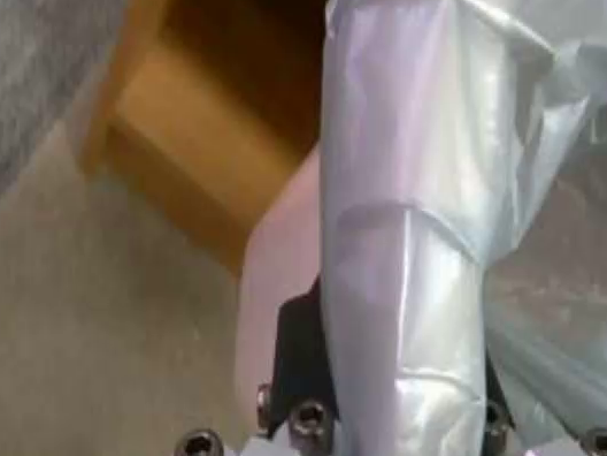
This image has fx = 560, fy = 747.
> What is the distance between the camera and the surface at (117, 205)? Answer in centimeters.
Roughly 47.2 cm from the viewpoint.
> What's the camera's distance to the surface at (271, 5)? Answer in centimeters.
The surface at (271, 5) sits about 56.9 cm away.
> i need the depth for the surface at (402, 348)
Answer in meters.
It's 0.092 m away.
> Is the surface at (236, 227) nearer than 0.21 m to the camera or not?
No
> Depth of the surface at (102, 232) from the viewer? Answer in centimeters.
Around 45.6 cm.
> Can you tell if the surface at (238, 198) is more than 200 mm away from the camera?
Yes
